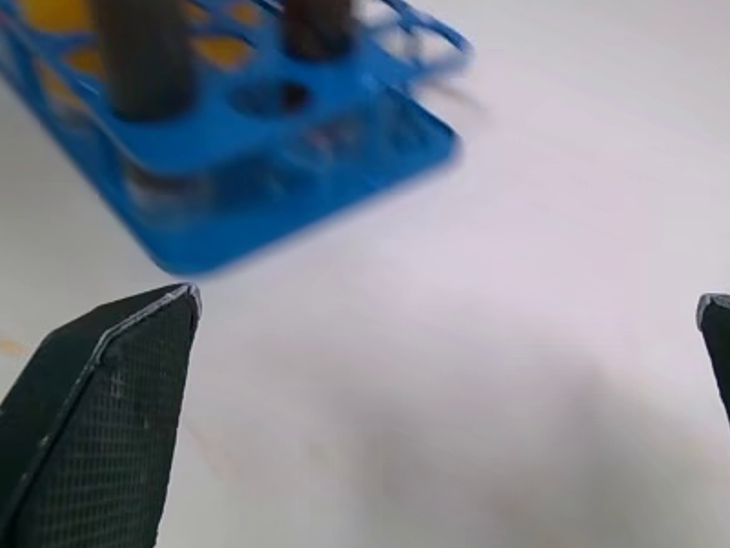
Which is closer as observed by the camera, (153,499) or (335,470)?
(153,499)

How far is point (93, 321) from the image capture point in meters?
0.078

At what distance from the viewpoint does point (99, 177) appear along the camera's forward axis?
0.826ft

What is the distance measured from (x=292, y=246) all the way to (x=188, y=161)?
0.050m

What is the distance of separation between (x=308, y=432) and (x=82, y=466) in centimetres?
12.5

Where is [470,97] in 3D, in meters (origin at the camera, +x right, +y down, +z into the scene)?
(0.046, -0.077, 0.311)

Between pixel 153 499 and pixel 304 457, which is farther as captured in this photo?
pixel 304 457

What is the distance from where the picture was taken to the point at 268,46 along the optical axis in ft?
0.831

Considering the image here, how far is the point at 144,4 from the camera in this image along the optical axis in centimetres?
19.5

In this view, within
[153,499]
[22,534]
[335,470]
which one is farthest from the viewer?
[335,470]

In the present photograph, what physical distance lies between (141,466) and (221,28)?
216 millimetres

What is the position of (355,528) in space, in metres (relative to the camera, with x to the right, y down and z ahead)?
(-0.002, 0.060, 0.168)

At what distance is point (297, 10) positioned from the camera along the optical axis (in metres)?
0.234

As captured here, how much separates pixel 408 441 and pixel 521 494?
3.2cm

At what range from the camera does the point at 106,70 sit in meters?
0.206

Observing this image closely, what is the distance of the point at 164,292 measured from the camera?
9.2cm

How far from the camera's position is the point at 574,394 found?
0.614 ft

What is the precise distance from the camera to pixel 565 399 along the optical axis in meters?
0.187

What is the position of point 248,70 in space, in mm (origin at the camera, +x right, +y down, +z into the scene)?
(-39, -69, 243)

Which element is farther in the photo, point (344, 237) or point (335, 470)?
point (344, 237)

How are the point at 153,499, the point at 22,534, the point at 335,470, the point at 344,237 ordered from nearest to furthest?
the point at 22,534 < the point at 153,499 < the point at 335,470 < the point at 344,237

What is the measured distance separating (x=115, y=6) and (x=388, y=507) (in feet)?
0.485
